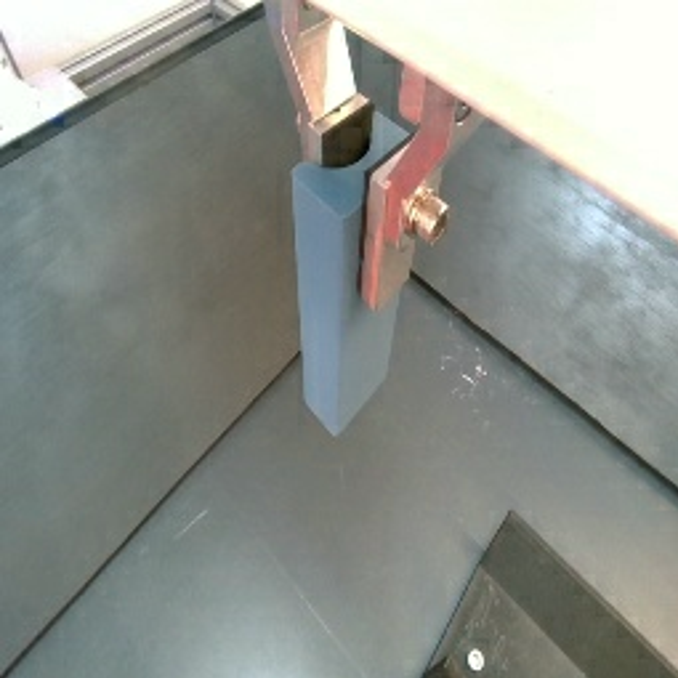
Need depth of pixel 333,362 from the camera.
17.6 cm
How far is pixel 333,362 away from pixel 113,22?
75.3 cm
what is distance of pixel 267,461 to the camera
35.4 cm
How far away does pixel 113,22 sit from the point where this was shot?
68.7 cm
